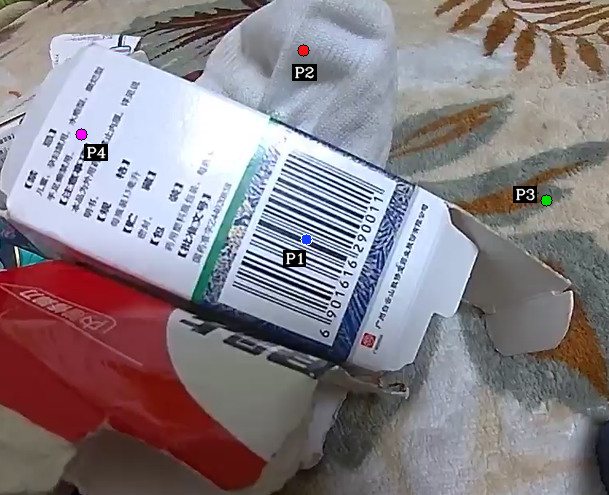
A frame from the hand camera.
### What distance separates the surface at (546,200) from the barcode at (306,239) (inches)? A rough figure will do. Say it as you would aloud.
Four inches.

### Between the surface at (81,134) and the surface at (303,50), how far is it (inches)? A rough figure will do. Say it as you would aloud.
Two inches.

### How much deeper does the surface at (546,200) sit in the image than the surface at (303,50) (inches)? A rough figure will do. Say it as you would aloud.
One inch.

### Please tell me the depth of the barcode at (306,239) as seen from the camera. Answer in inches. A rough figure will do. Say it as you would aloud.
Three inches.

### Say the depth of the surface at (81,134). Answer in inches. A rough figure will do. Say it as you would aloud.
Three inches.

